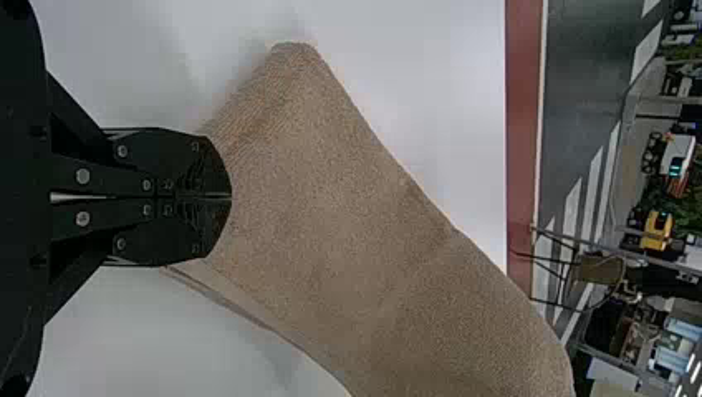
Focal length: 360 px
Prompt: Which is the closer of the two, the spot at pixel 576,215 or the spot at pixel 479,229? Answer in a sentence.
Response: Of the spot at pixel 576,215 and the spot at pixel 479,229, the lower depth value goes to the spot at pixel 479,229.

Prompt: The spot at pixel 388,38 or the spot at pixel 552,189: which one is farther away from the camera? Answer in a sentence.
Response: Of the spot at pixel 388,38 and the spot at pixel 552,189, the more remote from the camera is the spot at pixel 552,189.

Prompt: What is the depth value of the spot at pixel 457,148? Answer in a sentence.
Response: Seen from the camera, the spot at pixel 457,148 lies at a depth of 0.4 m.

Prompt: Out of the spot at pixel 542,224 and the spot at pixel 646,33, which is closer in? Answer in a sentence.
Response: Weighing the spot at pixel 542,224 against the spot at pixel 646,33 for camera distance, the nearer is the spot at pixel 542,224.

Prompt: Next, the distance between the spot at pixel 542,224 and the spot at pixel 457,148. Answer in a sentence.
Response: In the real scene, the spot at pixel 542,224 and the spot at pixel 457,148 are separated by 3.6 m, point to point.

